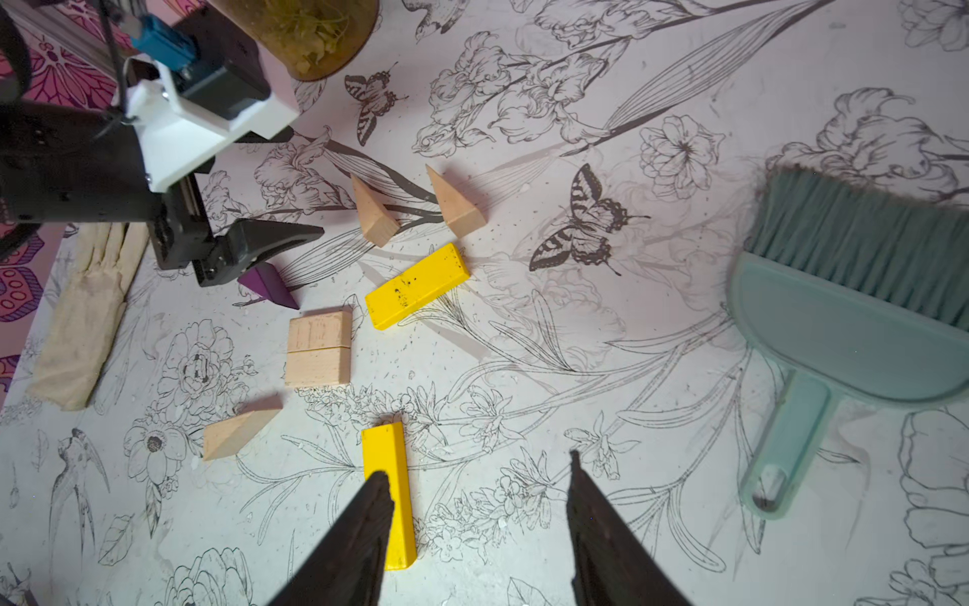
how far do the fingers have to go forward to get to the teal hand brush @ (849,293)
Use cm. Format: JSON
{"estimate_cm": 12}
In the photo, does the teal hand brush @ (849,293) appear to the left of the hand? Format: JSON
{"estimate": false}
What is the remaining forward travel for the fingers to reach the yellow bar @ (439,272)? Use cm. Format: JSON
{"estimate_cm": 20}
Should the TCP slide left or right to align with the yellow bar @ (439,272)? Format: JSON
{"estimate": "left"}
